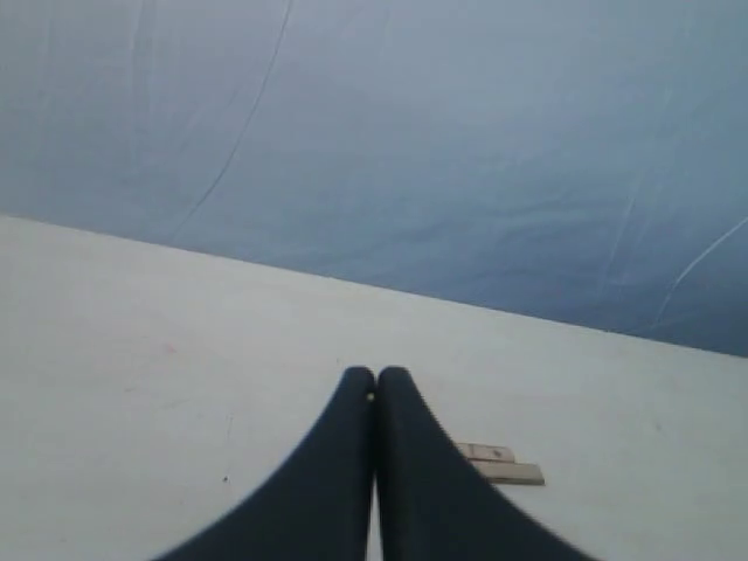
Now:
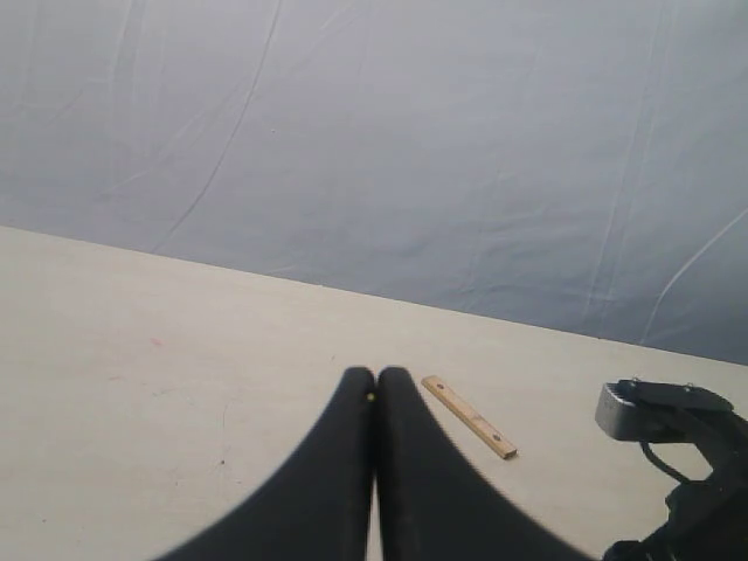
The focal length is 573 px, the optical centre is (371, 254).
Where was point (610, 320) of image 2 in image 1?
[623, 304]
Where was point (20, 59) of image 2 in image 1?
[36, 45]
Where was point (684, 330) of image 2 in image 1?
[698, 315]
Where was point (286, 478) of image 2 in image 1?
on the gripper
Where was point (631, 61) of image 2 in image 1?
[663, 44]
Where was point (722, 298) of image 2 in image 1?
[740, 285]
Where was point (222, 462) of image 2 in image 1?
[225, 479]
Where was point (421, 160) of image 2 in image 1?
[437, 146]
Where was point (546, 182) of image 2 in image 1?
[565, 169]
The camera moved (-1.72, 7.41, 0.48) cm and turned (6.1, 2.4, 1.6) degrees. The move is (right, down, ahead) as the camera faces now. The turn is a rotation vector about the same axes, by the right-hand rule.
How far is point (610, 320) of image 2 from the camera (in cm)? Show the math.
In image 1: (623, 304)
Lens distortion: small
With the camera's turn undone = (623, 304) rotated by (-6.1, -2.4, -1.6) degrees = (600, 358)
Parallax in y = 358 - 320 = 38 px
Pixels from centre = 358 - 254 = 104 px
Depth = (focal length * move down - pixels from centre * move ahead) / parallax = (573 * 7.41 - 104 * 0.48) / 38 = (4245.93 - 49.92) / 38 = 4196.01 / 38 = 110.4 cm
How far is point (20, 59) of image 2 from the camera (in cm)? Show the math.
In image 1: (36, 45)
Lens distortion: small
With the camera's turn undone = (36, 45) rotated by (-6.1, -2.4, -1.6) degrees = (9, 117)
Parallax in y = 117 - 59 = 58 px
Pixels from centre = 117 - 254 = -137 px
Depth = (focal length * move down - pixels from centre * move ahead) / parallax = (573 * 7.41 - (-137) * 0.48) / 58 = (4245.93 - (-65.76)) / 58 = 4311.69 / 58 = 74.3 cm
